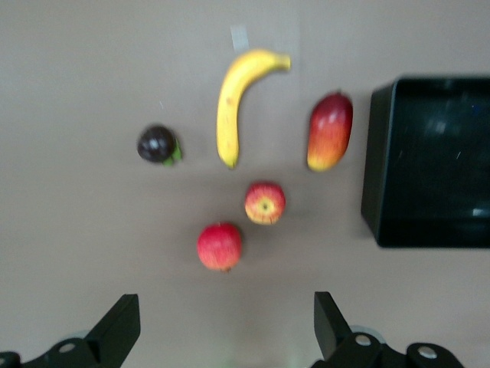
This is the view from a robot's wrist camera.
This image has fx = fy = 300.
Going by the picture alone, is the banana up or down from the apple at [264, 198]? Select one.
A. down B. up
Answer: B.
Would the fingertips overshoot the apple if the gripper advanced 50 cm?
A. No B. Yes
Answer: B.
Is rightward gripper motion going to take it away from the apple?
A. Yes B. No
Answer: B.
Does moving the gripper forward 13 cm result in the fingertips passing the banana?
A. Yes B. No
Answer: B.
